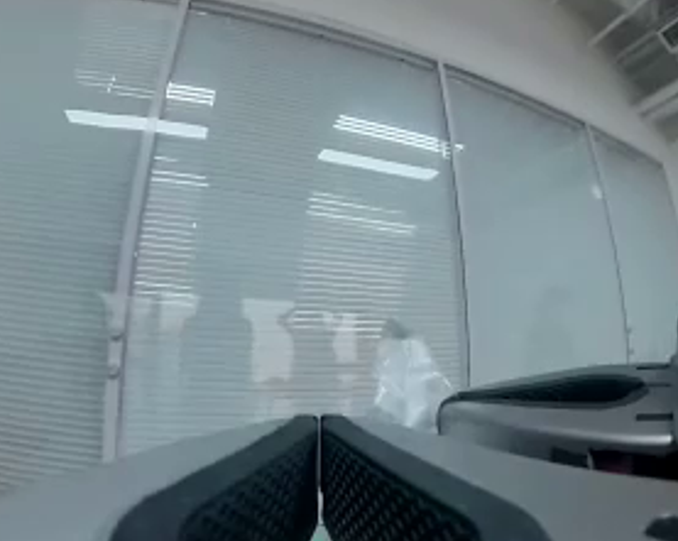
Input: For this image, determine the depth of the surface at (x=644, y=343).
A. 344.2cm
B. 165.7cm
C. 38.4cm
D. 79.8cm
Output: B
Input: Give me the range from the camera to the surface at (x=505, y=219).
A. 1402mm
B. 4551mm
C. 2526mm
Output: A
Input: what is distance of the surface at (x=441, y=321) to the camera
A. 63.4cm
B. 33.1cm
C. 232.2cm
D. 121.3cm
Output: D
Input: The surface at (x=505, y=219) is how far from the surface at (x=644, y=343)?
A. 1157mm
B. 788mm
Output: A
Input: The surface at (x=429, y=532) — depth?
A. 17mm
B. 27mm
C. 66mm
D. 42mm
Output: C
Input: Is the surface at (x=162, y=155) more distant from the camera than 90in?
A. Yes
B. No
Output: B
